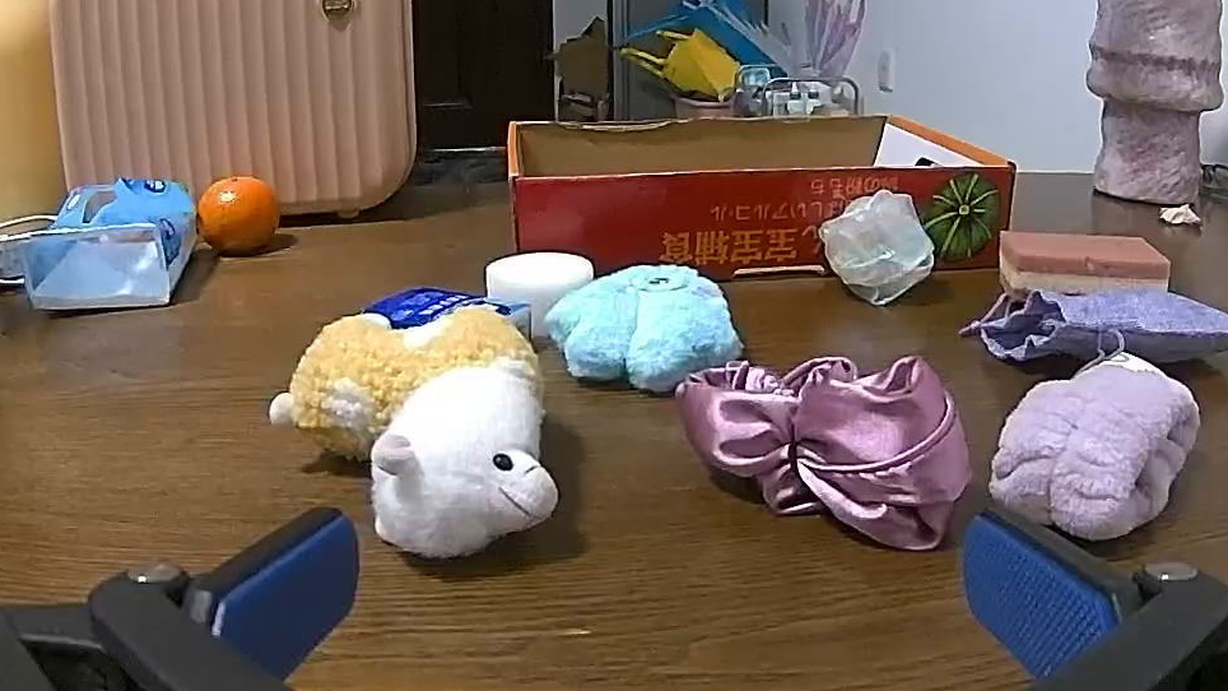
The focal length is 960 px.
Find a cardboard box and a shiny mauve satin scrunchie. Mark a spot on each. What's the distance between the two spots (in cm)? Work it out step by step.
Cardboard box: at (729, 198), depth ≈ 57.8 cm
Shiny mauve satin scrunchie: at (870, 451), depth ≈ 30.9 cm
Difference across the image ≈ 11.1 cm
Depth difference = 57.8 − 30.9 = 26.9 cm
Distance = √(difference across the image² + depth difference²) = √(11.1² + 26.9²) = 29.1 cm
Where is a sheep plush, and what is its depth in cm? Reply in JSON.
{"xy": [438, 399], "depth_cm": 32.5}
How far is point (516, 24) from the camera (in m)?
4.927
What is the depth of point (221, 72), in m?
0.686
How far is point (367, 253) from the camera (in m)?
0.668
